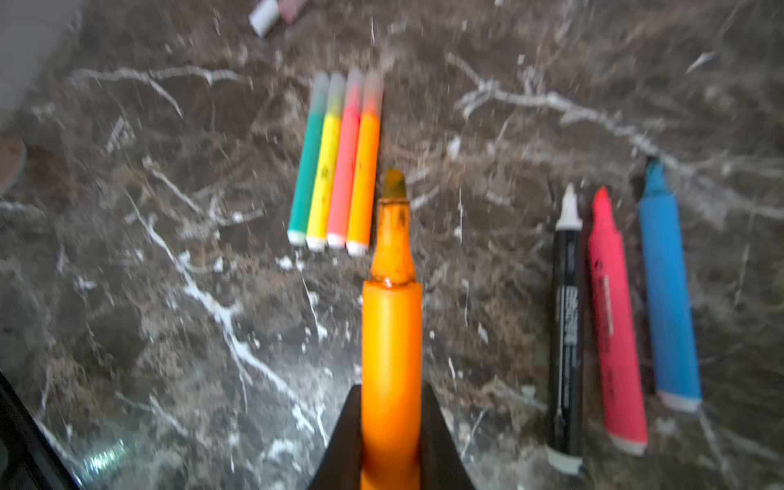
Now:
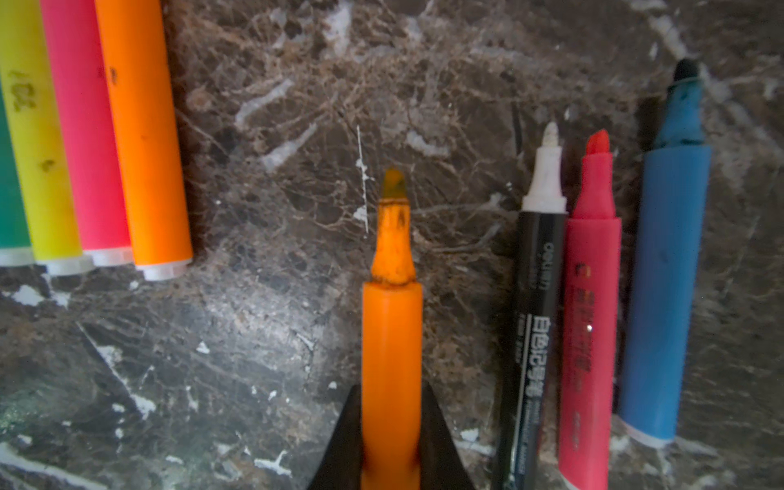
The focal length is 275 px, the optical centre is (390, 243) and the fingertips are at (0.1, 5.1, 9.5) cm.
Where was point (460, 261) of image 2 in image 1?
[518, 263]
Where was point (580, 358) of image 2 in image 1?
[606, 326]
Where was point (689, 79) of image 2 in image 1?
[652, 162]
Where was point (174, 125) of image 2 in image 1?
[373, 185]
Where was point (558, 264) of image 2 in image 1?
[581, 260]
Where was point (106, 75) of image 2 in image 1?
[356, 165]
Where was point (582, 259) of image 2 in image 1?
[598, 258]
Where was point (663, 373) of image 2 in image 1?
[679, 345]
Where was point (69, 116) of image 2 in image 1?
[338, 180]
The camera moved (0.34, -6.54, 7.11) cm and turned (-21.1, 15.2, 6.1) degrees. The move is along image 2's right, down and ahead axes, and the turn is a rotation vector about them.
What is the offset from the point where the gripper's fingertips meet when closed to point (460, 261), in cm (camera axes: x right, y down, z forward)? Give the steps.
Match in image 1: (518, 263)
Lens distortion: small
Corrected for the turn = (518, 263) rotated by (21.1, -15.2, -6.1) degrees = (437, 152)
Shift in y = 152 - 261 = -109 px
Pixels from centre = 152 - 243 = -91 px
Depth = (focal length * move down - pixels from centre * move ahead) / shift = (275 * (-6.54) - (-91) * 7.11) / (-109) = (-1798.5 - (-647.01)) / (-109) = -1151.49 / (-109) = 10.6 cm
Right of the camera = (x - centre x) * depth / focal length = (460 - 390) * 10.6 / 275 = 2.7 cm
Down from the camera = (y - centre y) * depth / focal length = (261 - 243) * 10.6 / 275 = 0.7 cm
From the fingertips = (right, down, depth) - fingertips = (2.7, 0.7, 10.6) - (0.1, 5.1, 9.5) = (2.6, -4.4, 1.1) cm
Between the fingers? no
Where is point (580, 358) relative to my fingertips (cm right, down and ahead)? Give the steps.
Match in image 1: (606, 326)
Lens distortion: small
Corrected for the turn = (606, 326) rotated by (21.1, -15.2, -6.1) degrees = (504, 202)
Shift in y = 202 - 358 = -156 px
Pixels from centre = 202 - 243 = -41 px
Depth = (focal length * move down - pixels from centre * move ahead) / shift = (275 * (-6.54) - (-41) * 7.11) / (-156) = (-1798.5 - (-291.51)) / (-156) = -1506.99 / (-156) = 9.7 cm
Right of the camera ≈ 6.7 cm
Down from the camera ≈ 3.8 cm
From the fingertips = (right, down, depth) - fingertips = (6.7, 3.8, 9.7) - (0.1, 5.1, 9.5) = (6.6, -1.3, 0.2) cm
Between the fingers? no
